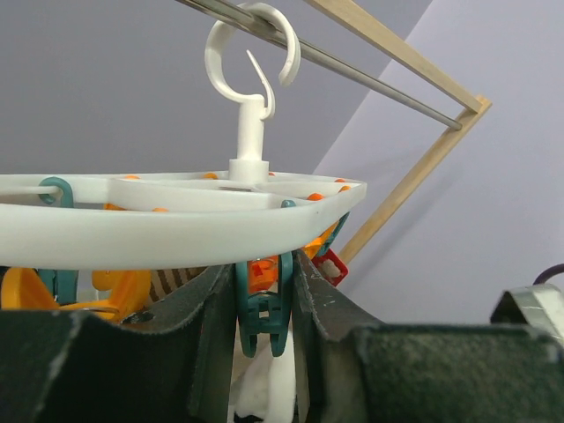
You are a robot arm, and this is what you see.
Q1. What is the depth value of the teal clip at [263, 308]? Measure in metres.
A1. Roughly 0.12 meters.

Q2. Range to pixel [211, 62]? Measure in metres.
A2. Roughly 0.19 meters.

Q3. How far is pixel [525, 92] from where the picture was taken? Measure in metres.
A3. Roughly 0.63 meters.

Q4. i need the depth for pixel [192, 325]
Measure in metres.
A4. Roughly 0.07 meters.

